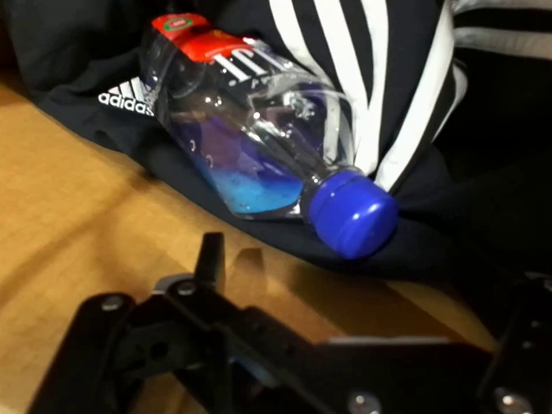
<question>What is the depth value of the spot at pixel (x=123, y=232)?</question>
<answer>0.180 m</answer>
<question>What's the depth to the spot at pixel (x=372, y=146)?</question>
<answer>0.181 m</answer>
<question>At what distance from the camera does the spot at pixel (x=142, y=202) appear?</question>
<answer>0.205 m</answer>
